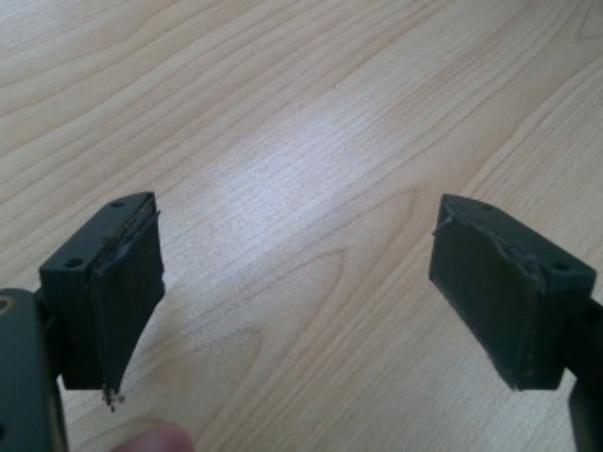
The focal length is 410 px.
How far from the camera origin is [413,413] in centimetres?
12.7

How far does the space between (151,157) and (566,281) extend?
0.13m

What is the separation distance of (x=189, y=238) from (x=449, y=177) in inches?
4.04

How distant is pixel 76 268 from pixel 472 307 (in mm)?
84

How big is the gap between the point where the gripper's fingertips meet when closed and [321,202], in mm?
43

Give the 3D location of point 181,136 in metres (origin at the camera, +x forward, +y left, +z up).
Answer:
(0.148, 0.044, 0.033)

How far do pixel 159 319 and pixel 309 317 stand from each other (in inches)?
1.85

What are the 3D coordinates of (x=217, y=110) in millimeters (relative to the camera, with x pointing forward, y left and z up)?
(156, 33, 45)

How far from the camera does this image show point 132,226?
86 millimetres

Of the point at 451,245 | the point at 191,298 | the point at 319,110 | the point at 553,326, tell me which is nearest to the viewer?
the point at 553,326

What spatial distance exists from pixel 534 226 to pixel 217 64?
5.53 inches

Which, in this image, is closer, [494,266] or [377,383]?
[494,266]

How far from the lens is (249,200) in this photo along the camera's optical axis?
144 millimetres

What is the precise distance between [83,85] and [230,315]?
103 millimetres

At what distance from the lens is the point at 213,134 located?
5.96 inches

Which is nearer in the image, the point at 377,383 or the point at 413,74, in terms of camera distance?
the point at 377,383

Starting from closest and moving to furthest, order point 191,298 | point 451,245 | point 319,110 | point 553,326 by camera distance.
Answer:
1. point 553,326
2. point 451,245
3. point 191,298
4. point 319,110

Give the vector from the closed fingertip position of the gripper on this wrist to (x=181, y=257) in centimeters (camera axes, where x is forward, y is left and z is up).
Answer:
(2.3, 3.6, -1.5)

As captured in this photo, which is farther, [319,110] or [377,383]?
[319,110]

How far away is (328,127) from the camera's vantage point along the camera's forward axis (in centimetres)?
16.3

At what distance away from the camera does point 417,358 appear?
0.13m

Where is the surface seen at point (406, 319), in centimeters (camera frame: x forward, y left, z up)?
(13.8, -3.4, -3.1)

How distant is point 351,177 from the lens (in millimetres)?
156

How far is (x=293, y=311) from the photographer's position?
0.13 metres

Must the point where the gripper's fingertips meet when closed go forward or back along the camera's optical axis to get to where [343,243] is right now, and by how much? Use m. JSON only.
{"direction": "forward", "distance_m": 0.037}

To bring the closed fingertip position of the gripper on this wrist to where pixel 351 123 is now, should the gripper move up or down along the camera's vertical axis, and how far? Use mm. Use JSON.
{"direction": "up", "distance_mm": 37}

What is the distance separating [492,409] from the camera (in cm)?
13.2
